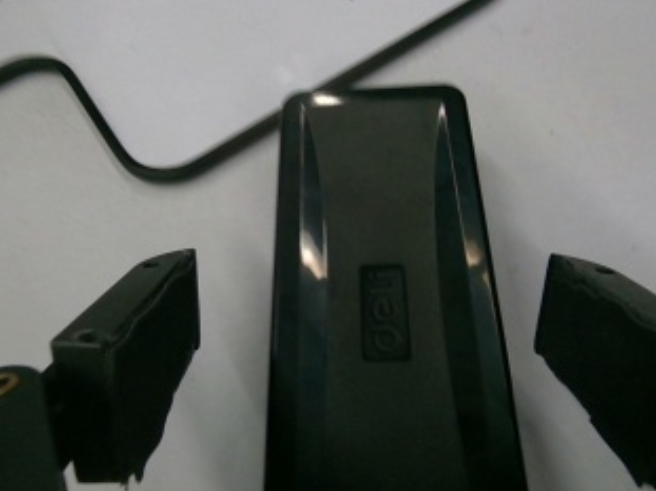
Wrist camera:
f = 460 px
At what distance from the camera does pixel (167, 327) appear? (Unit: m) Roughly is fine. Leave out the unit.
0.08
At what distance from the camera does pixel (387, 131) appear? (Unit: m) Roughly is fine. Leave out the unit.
0.12
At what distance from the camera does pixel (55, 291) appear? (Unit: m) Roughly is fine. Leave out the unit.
0.13
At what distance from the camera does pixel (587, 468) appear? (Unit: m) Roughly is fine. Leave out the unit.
0.11
